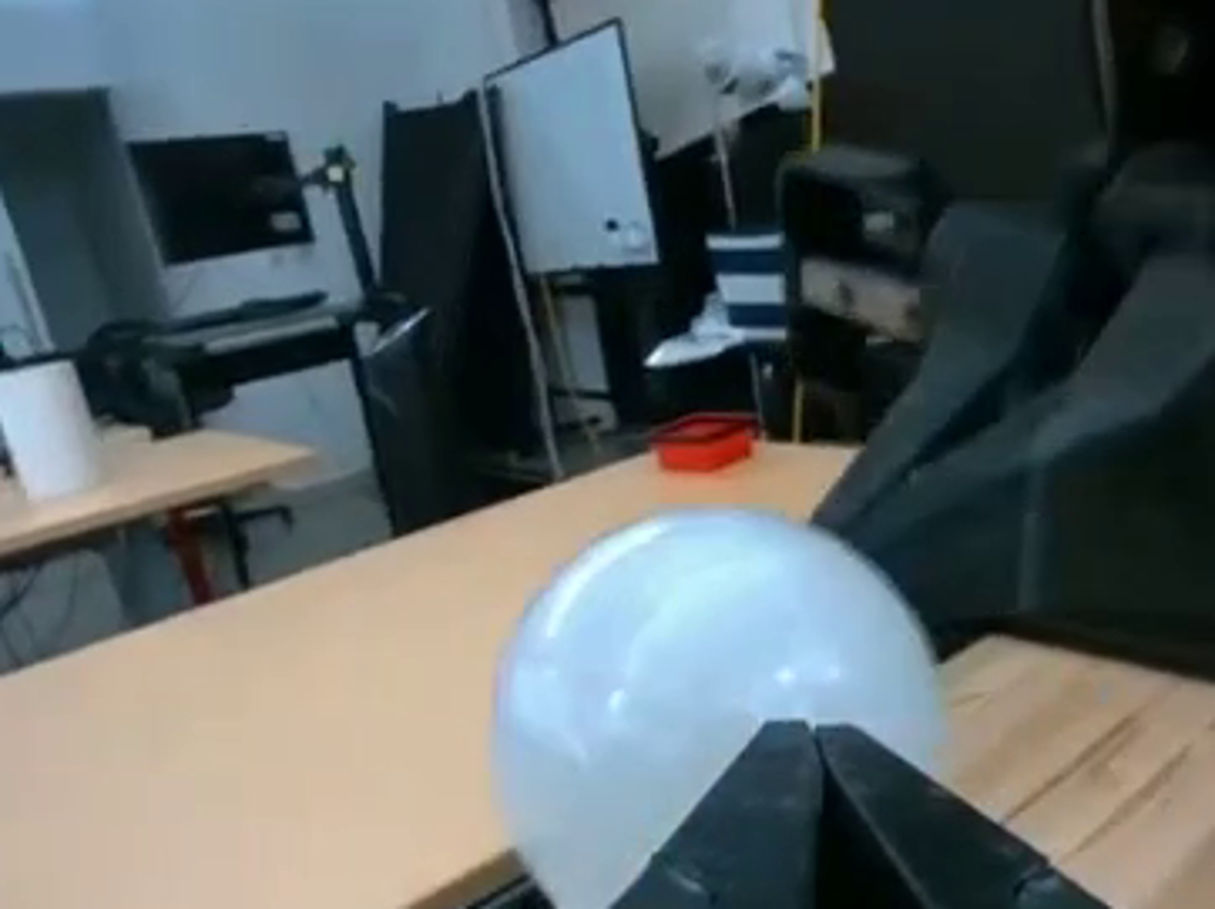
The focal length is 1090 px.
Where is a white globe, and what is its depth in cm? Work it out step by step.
Location: (719, 625)
Edge pixels: (497, 777), (898, 597)
Size in the image = sqrt((898 - 497)**2 + (777 - 597)**2) = 440 px
Actual size ~ 5.4 cm
Distance from the camera = focal length * actual size / size in the image = 1090 * 5.4 / 440 = 13.4 cm
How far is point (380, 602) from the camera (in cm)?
110.5
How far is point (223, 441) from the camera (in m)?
2.542
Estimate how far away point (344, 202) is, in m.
2.972
